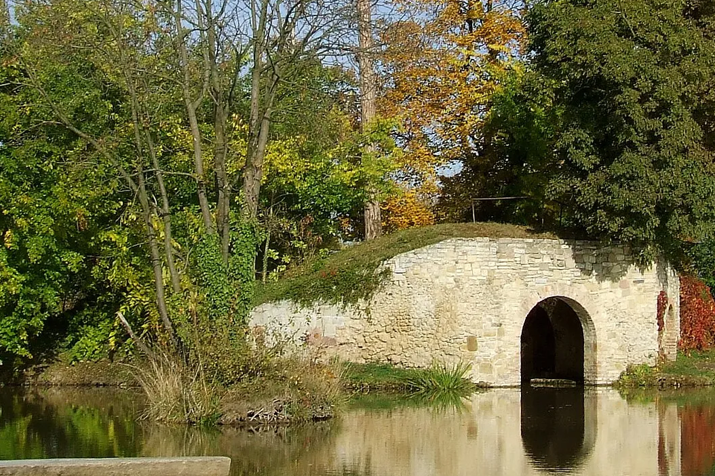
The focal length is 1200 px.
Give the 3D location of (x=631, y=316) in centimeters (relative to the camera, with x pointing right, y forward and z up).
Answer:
(569, 2493, -164)

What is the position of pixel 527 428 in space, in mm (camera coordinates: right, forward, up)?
(2529, 17915, -2828)

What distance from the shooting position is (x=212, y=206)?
2608 centimetres

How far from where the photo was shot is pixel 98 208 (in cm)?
2753

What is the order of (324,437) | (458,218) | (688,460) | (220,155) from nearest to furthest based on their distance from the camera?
(688,460) < (324,437) < (220,155) < (458,218)

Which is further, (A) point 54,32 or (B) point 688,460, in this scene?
(A) point 54,32

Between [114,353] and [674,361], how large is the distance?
12721 millimetres

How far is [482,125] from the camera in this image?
30687 millimetres

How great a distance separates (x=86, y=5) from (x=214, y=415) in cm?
787

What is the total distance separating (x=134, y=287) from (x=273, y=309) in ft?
10.0

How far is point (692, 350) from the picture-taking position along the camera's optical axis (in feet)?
88.6

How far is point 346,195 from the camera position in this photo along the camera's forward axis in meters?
29.8

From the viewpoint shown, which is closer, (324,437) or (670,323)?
(324,437)

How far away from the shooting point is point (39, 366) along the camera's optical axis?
1108 inches

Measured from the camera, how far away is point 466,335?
2420 centimetres

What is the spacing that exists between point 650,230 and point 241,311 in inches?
348

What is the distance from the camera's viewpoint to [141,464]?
6850 mm

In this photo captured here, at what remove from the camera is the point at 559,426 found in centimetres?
1811

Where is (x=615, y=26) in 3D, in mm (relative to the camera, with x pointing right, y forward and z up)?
(5100, 23589, 4188)

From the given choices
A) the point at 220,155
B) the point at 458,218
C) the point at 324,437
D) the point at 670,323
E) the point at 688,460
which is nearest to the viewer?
the point at 688,460

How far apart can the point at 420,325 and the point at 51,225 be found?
8466 mm

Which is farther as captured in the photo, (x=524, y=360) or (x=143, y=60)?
(x=524, y=360)

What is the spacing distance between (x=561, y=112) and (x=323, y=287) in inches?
238
